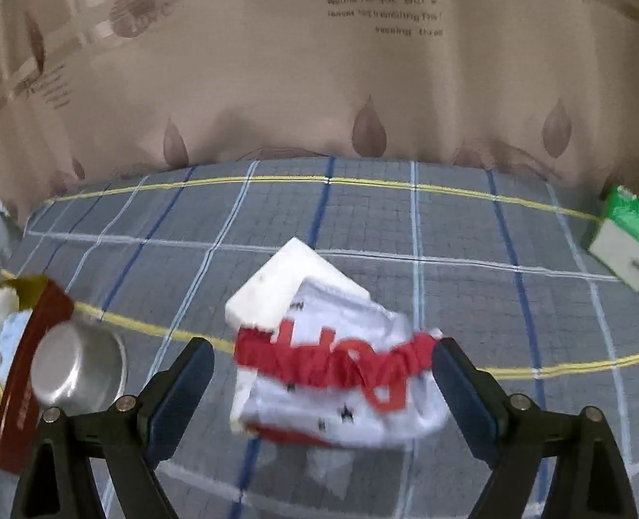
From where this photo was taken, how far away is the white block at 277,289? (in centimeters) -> 17.9
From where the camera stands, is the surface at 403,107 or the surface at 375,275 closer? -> surface at 375,275
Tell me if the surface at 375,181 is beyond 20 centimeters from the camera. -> yep
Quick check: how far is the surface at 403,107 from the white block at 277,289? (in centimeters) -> 26.8
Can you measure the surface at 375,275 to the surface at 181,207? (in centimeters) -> 26.9
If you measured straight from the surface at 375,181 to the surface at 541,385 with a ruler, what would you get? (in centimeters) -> 28.2
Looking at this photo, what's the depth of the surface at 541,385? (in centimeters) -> 17.0
